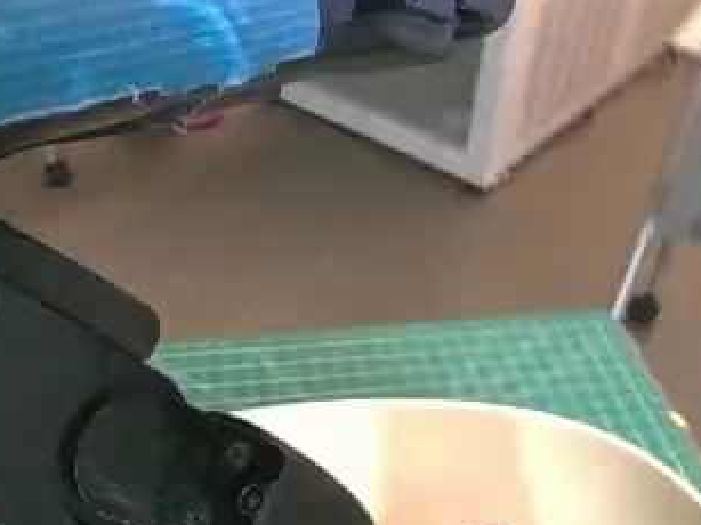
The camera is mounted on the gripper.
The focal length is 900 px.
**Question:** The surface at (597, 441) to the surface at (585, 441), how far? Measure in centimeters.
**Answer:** Roughly 0.4 cm in a straight line.

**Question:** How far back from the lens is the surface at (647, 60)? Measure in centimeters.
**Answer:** Looks like 220.0 cm.

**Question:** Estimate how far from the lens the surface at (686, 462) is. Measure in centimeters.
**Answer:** About 37.4 cm.

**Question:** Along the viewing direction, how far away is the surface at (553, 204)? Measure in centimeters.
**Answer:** 179.2 cm or so.

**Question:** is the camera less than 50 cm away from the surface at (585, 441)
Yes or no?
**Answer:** Yes.

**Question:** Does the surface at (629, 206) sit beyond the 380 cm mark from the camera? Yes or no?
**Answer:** No.

